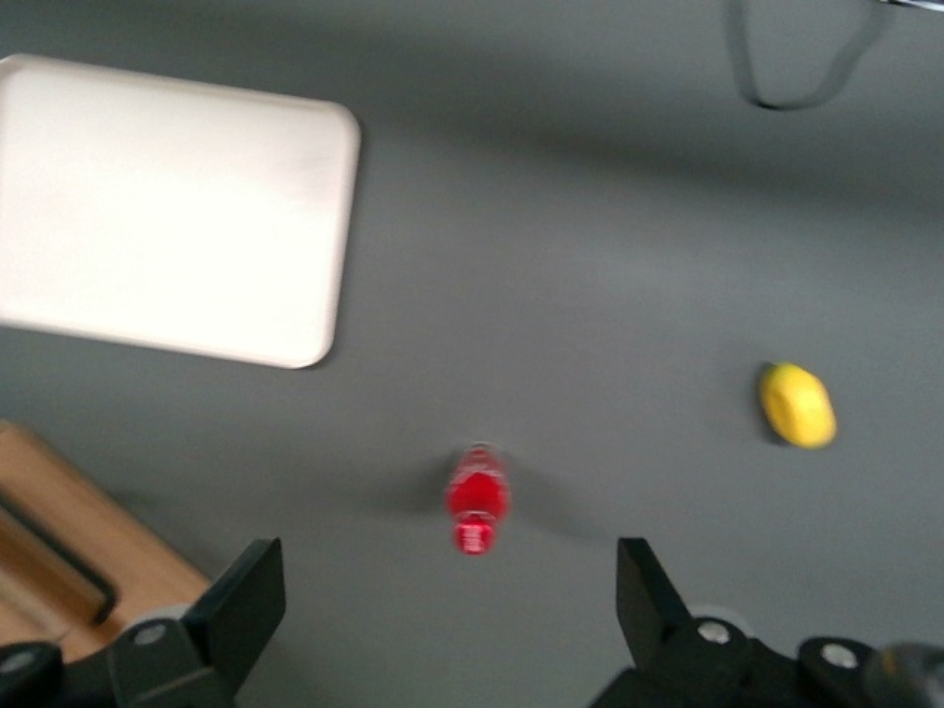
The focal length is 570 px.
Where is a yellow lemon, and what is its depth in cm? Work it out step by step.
Pixel: (797, 406)
Opposite edges: (781, 363), (810, 448)
Size in pixels = sqrt((810 - 781)**2 + (448 - 363)**2) = 90 px
True size ~ 8.9 cm
Distance = focal length * true size / size in pixels = 570 * 8.9 / 90 = 56.4 cm
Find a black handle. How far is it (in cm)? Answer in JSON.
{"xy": [84, 571], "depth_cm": 52.0}
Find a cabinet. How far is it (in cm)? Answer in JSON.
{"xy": [103, 539], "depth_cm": 56.9}
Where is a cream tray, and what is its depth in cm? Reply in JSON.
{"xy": [162, 208], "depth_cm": 58.6}
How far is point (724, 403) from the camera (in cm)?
59.7
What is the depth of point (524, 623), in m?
0.625
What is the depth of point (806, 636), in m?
0.622
